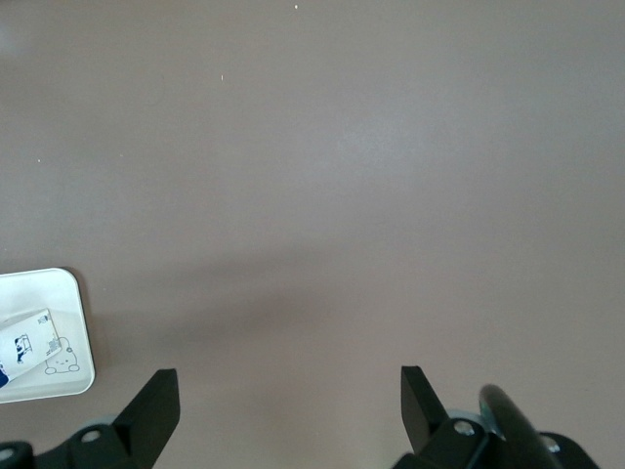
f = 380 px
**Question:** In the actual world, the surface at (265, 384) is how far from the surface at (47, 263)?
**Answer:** 16.5 inches

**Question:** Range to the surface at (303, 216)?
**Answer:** 24.2 inches

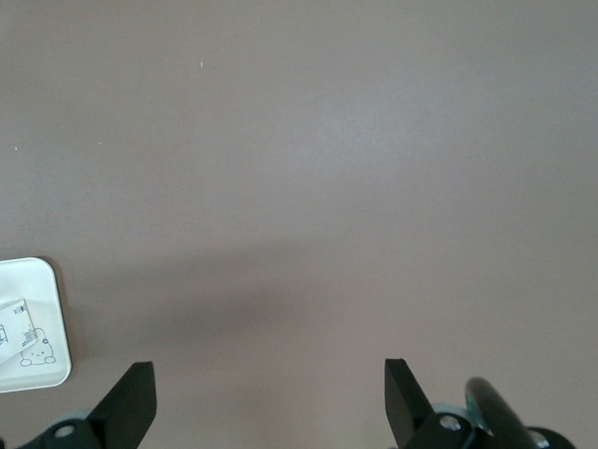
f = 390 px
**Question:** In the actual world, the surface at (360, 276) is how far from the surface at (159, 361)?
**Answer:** 14.3 inches

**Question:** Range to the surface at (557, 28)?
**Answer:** 23.4 inches

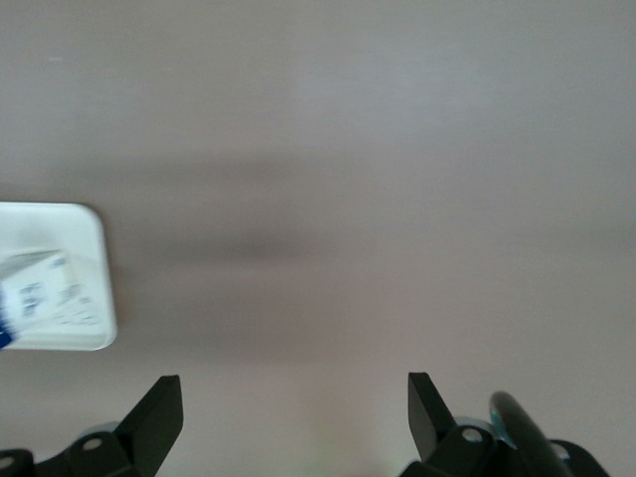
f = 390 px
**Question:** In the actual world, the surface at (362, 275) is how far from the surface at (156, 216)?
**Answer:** 11.4 inches

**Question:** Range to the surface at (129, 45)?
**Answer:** 17.9 inches

